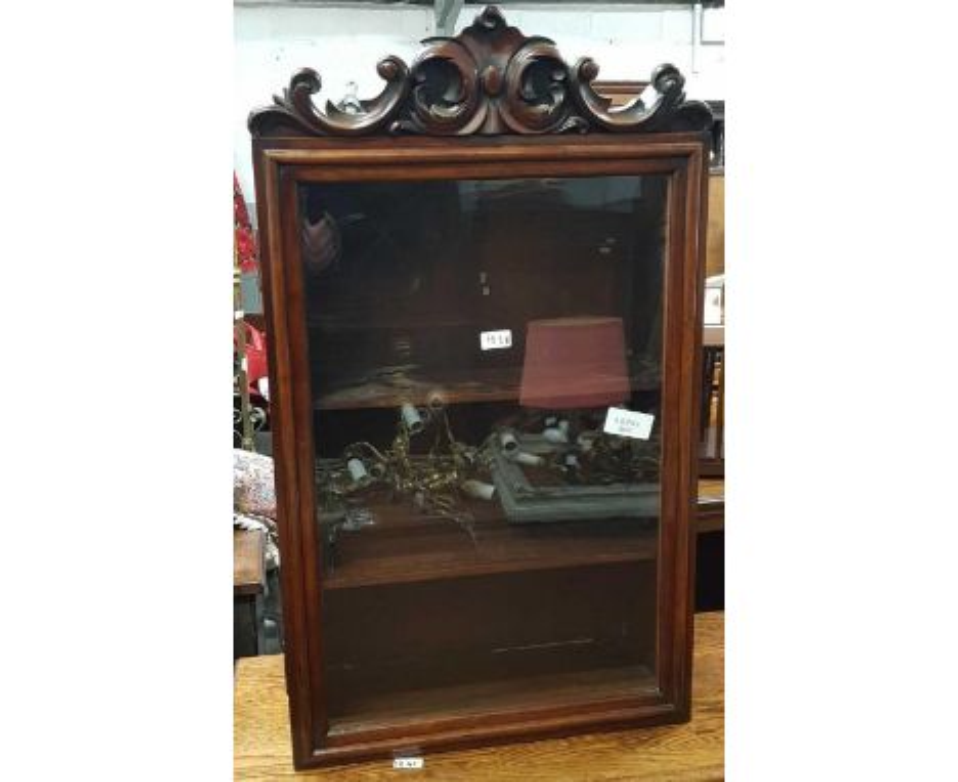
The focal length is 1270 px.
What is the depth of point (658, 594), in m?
1.752
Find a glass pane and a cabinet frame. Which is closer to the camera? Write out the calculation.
Glass pane: pixel (484, 439), depth ≈ 181.9 cm
Cabinet frame: pixel (297, 410), depth ≈ 160.1 cm
Comparison: 160.1 < 181.9
Closer to the camera: cabinet frame
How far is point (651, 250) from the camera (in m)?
1.696
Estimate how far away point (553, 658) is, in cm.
183.5
